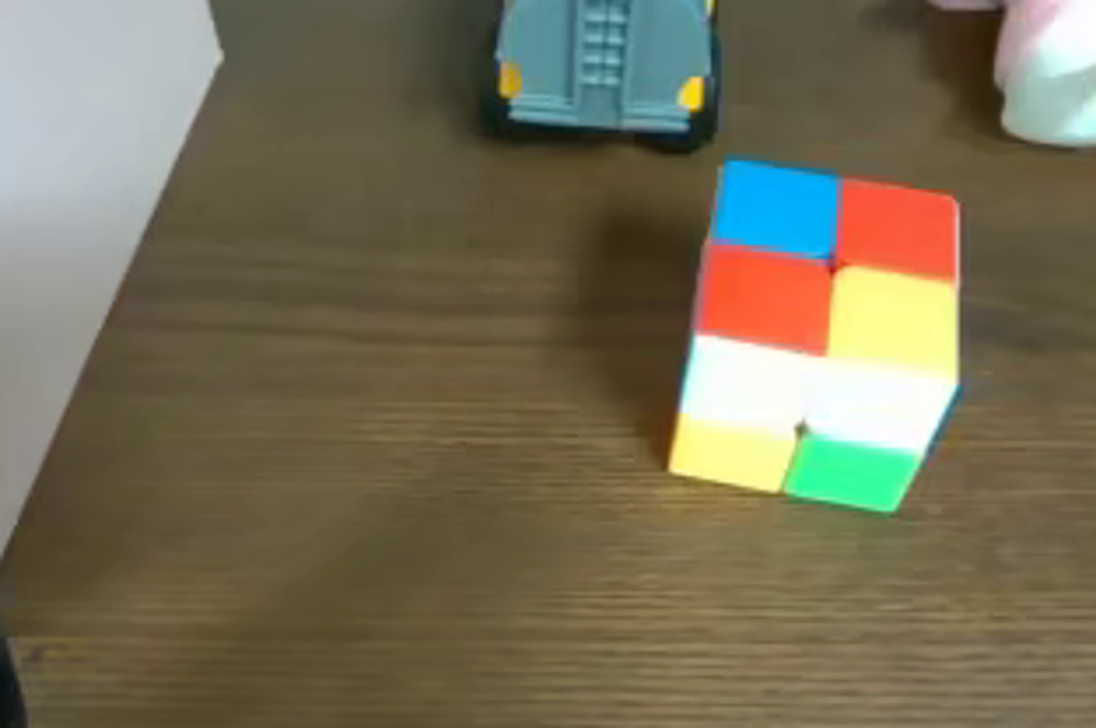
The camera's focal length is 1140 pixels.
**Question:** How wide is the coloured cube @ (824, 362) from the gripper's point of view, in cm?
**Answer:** Edge to edge, the coloured cube @ (824, 362) spans 4.8 cm.

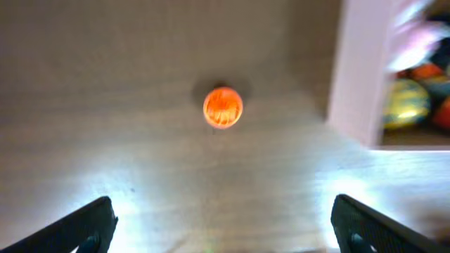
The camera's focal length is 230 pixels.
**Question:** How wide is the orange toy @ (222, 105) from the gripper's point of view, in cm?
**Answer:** Edge to edge, the orange toy @ (222, 105) spans 4.9 cm.

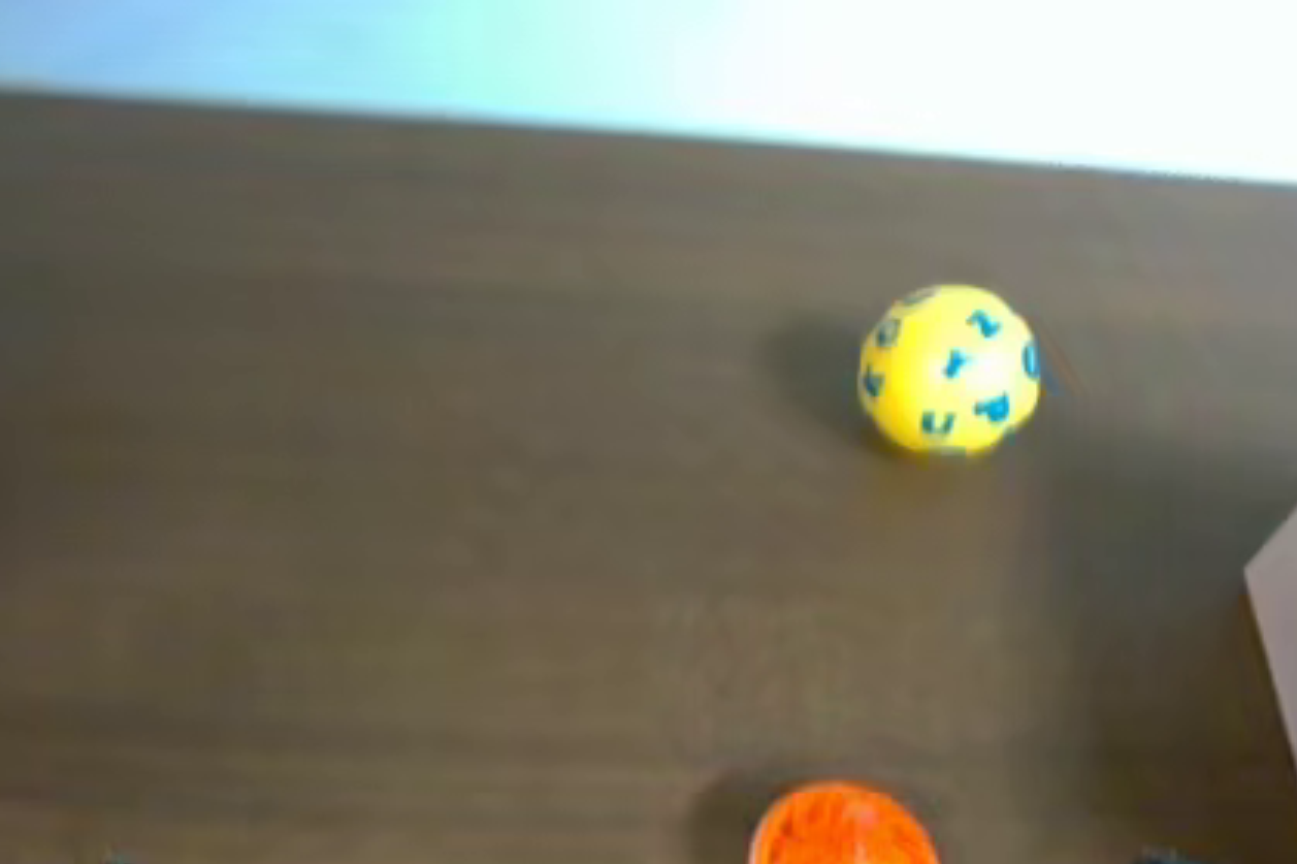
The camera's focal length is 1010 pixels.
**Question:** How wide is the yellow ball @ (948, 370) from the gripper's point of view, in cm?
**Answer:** Edge to edge, the yellow ball @ (948, 370) spans 6.3 cm.

